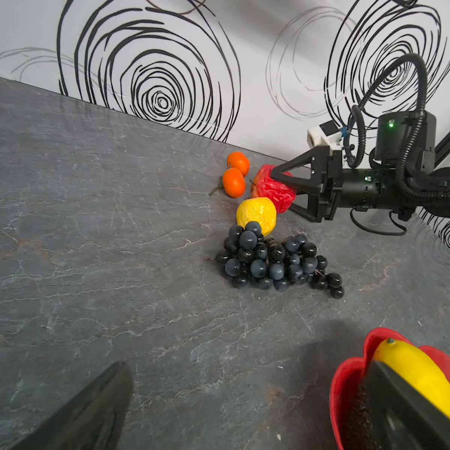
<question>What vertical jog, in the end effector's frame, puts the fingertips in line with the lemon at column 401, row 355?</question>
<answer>Down: 11.5 centimeters</answer>
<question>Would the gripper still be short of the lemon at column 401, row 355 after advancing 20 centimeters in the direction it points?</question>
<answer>No</answer>
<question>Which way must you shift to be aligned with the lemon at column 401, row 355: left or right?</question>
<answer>right</answer>
